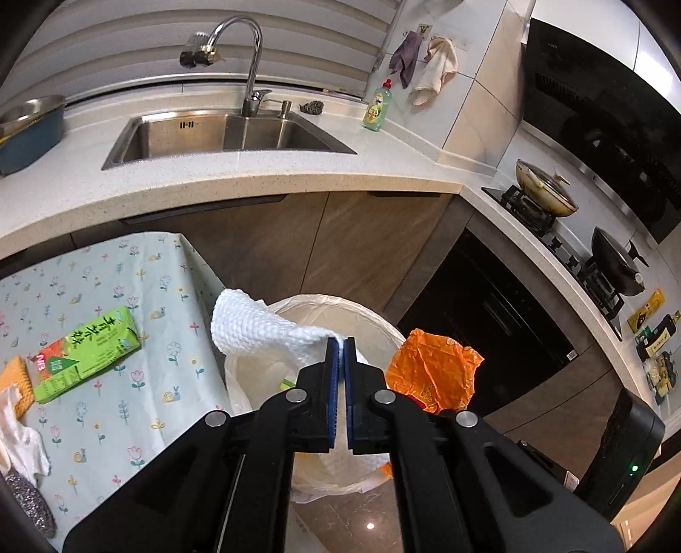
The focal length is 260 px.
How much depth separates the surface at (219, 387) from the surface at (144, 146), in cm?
The gap is 32.8 centimeters.
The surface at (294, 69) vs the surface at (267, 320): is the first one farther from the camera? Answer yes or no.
yes
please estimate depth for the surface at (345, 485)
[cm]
About 19.3 centimeters from the camera.
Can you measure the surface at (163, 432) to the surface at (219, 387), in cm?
That's roughly 7.6 centimeters.
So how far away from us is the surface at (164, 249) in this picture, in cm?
It's roughly 30.9 centimeters from the lens.
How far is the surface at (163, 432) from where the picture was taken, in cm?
It's about 16.3 centimeters away.
